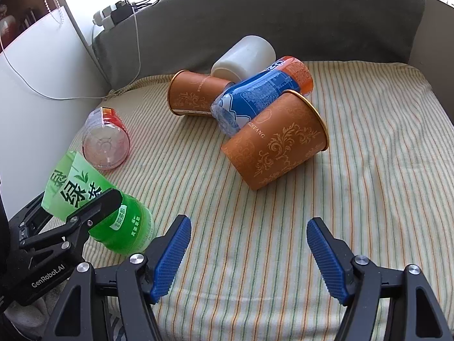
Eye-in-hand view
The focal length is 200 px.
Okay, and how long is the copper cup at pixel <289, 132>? I'd put the copper cup at pixel <289, 132> at 8 centimeters.
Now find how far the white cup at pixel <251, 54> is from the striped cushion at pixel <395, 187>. The distance is about 26 centimeters.
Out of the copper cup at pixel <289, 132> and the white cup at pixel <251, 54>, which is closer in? Should be the copper cup.
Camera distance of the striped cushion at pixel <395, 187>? It's about 16 centimeters away.
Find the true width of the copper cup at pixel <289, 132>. 6 centimeters
